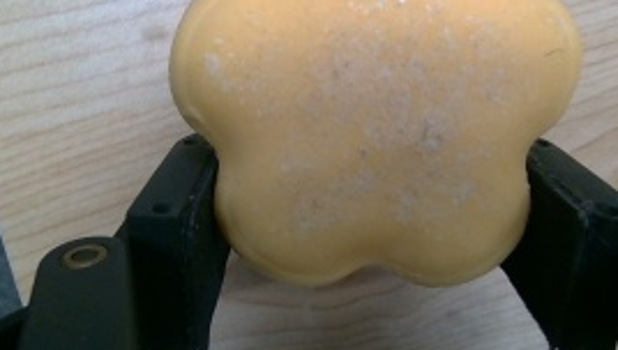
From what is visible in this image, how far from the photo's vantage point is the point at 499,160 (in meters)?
0.077

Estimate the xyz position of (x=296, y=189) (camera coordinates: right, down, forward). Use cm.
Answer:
(-0.2, 0.2, 7.6)

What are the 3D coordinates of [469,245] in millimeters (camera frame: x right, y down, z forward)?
(25, 11, 79)

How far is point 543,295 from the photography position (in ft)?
0.270

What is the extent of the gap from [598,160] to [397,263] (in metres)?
0.065

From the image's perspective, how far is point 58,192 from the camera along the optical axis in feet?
0.389

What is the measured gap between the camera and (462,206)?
0.255 feet

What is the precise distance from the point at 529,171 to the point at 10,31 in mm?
115

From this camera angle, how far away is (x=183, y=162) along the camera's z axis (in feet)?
0.284

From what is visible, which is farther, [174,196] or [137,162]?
[137,162]

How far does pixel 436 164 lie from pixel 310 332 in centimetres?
6.4

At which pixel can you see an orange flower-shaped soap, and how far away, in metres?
[374, 84], 0.072 metres

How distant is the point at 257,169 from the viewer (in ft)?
0.249

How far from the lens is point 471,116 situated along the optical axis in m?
0.074

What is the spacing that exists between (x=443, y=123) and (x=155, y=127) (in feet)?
0.229

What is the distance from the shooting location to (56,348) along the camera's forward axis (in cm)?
5.5

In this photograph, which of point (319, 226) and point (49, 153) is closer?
point (319, 226)
